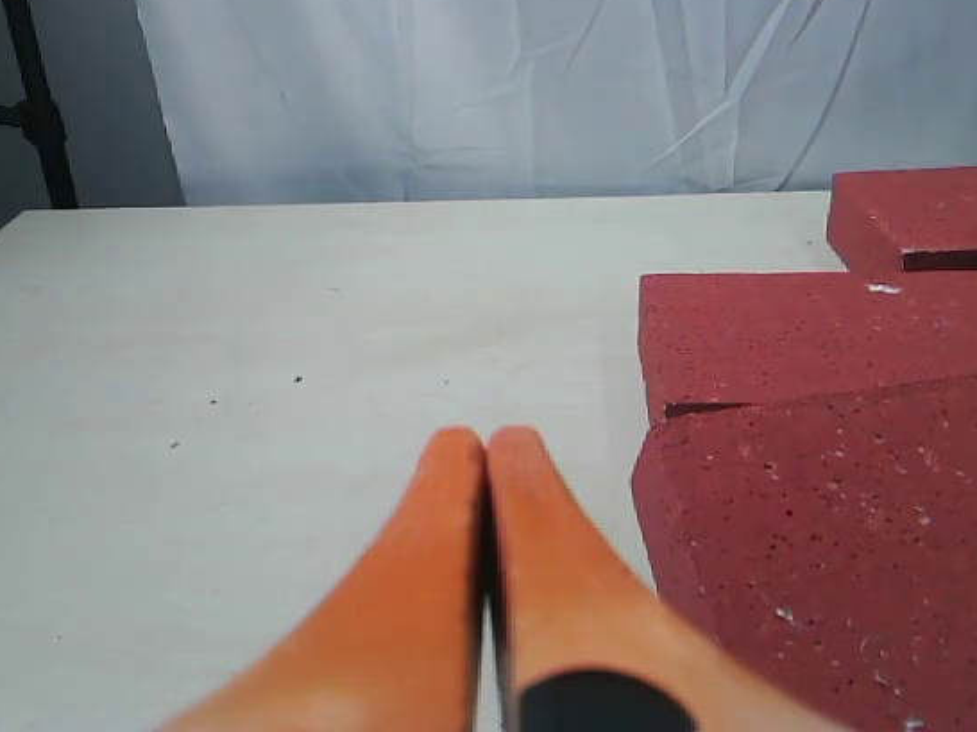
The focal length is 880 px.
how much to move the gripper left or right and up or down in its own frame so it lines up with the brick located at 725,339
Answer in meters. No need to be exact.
Right 0.12 m and down 0.11 m.
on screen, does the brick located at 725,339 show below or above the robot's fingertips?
Above.
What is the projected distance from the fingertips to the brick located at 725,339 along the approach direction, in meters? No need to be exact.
0.28 m.
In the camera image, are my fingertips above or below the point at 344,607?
Above.
